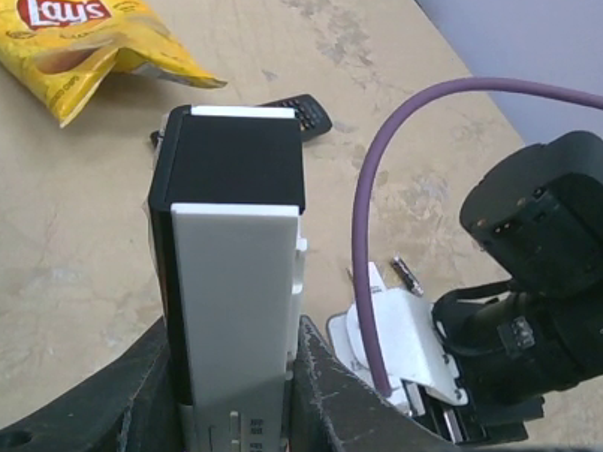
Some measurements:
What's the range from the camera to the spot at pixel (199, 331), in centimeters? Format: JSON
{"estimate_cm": 9.8}
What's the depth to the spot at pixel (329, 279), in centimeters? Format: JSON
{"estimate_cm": 51.2}
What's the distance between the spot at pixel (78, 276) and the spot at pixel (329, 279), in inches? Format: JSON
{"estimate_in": 8.3}
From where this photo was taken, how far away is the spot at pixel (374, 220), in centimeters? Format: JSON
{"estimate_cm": 57.7}
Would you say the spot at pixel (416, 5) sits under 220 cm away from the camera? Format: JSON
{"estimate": true}
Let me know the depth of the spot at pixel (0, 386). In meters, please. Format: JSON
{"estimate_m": 0.350}
